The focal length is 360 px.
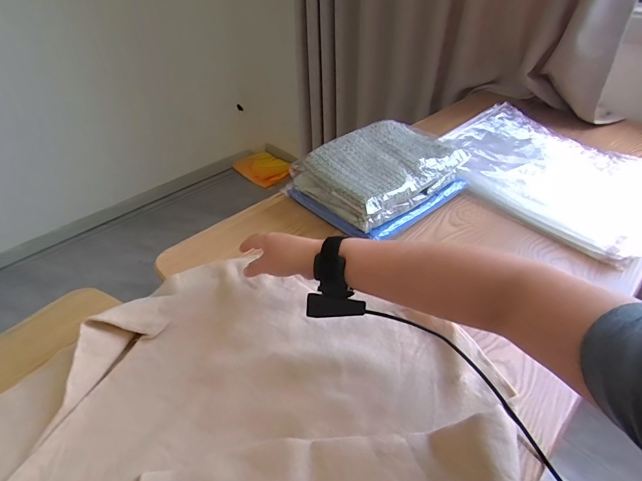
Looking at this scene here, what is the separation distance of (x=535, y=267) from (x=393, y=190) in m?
0.306

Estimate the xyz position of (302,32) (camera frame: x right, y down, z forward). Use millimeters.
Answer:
(-74, -835, 1465)

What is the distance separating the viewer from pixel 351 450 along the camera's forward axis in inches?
14.91

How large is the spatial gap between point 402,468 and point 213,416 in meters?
0.210

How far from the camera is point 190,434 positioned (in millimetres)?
399

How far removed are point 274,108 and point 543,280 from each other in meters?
2.167

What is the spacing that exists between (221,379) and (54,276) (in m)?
1.600

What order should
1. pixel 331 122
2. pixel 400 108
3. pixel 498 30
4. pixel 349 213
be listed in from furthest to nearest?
pixel 331 122, pixel 400 108, pixel 498 30, pixel 349 213

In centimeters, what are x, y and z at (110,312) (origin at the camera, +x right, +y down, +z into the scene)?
(-27.8, 9.5, 48.2)

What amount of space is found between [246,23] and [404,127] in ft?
6.147

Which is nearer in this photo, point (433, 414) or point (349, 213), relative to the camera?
point (433, 414)

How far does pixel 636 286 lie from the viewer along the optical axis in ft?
1.947

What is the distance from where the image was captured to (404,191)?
23.87 inches

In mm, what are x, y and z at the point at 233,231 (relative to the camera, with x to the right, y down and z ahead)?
(-158, -17, 665)

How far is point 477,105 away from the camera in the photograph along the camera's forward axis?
3.597ft

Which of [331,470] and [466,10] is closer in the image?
[331,470]

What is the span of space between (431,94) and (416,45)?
6.52 inches

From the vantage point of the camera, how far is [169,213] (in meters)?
1.890

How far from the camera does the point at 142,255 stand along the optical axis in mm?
1675

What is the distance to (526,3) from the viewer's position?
3.057ft

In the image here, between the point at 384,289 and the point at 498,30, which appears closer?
the point at 384,289

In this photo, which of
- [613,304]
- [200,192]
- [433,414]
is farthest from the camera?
[200,192]

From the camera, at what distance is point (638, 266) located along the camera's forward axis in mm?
592
